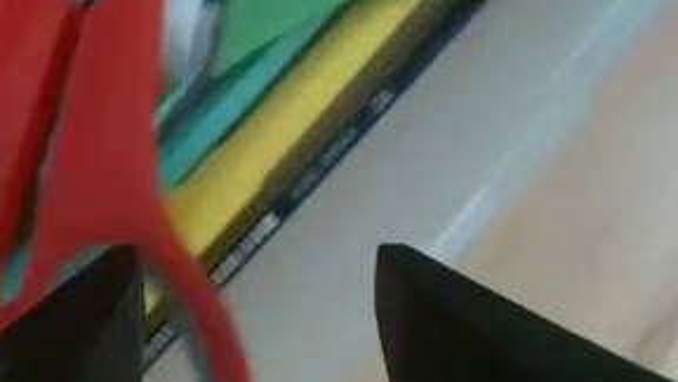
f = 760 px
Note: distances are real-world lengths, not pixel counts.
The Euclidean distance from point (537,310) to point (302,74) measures 0.082 m.
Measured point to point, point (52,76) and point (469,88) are 0.092 m apart.
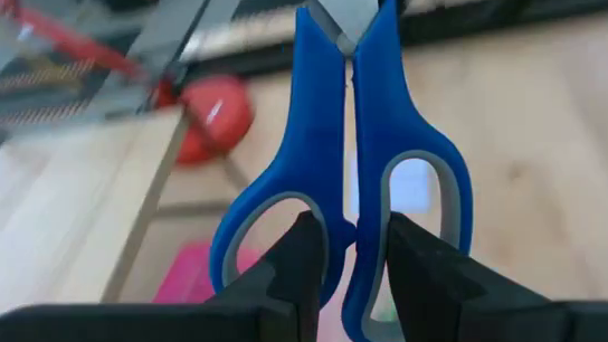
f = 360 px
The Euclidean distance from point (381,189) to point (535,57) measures 0.403 m.
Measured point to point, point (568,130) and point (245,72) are 0.406 m apart.
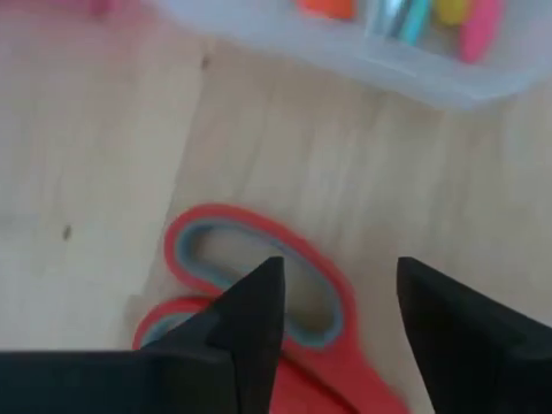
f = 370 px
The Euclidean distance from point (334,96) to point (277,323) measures 0.080 m.
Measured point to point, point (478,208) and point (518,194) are 0.014 m apart.
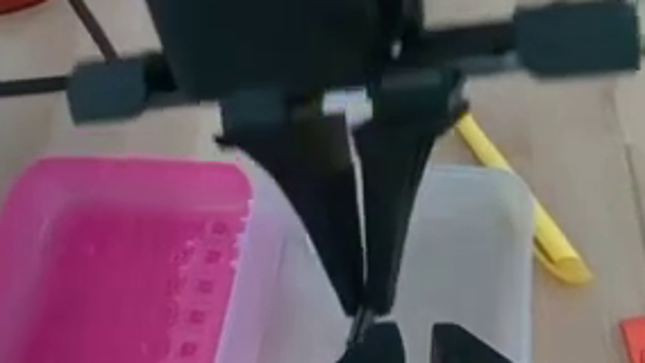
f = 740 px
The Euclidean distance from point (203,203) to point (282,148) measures 0.170 m.
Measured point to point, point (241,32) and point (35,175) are 0.250 m apart.
